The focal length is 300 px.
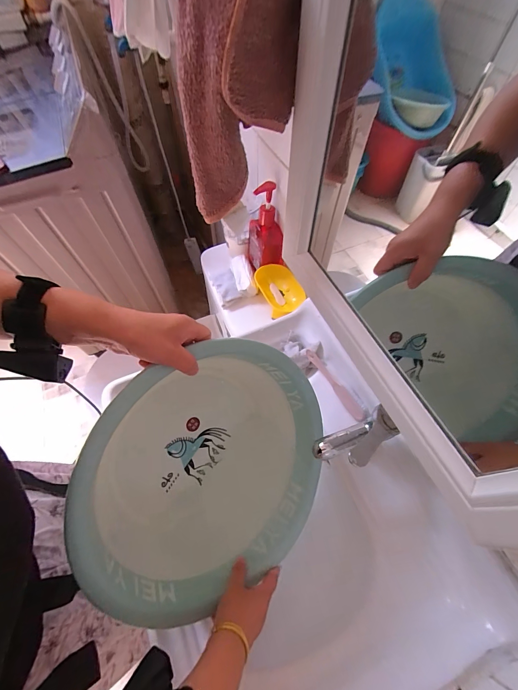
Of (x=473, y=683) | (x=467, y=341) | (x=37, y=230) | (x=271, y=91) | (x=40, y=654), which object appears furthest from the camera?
(x=37, y=230)

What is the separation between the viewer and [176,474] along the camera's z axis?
0.503m

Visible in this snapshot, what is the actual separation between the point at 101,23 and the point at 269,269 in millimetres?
1374

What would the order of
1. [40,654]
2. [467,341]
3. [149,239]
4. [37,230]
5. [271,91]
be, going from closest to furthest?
[271,91] < [40,654] < [467,341] < [37,230] < [149,239]

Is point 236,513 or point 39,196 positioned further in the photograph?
point 39,196

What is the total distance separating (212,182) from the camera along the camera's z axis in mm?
314

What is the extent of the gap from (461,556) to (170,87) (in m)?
1.702

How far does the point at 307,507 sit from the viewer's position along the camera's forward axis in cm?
51.6

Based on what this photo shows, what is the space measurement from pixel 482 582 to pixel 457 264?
0.452 meters

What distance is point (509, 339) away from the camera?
0.517 meters

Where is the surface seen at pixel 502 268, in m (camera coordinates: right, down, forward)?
(0.359, -0.113, 0.439)

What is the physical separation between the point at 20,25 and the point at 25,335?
185.9cm

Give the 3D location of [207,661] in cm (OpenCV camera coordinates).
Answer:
(-5.5, 33.9, 31.9)

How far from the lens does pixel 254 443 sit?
1.827ft

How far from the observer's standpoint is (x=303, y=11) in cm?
20.9

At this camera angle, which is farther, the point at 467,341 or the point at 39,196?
the point at 39,196

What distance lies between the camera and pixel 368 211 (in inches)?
88.21

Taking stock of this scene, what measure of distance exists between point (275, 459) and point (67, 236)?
2.936 feet

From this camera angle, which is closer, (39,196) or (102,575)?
(102,575)

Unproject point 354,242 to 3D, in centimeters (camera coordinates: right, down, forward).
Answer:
(72.4, -77.6, 225.3)

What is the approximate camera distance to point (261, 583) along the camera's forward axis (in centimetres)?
44.3

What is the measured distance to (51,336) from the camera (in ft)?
1.044

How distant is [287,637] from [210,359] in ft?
1.430
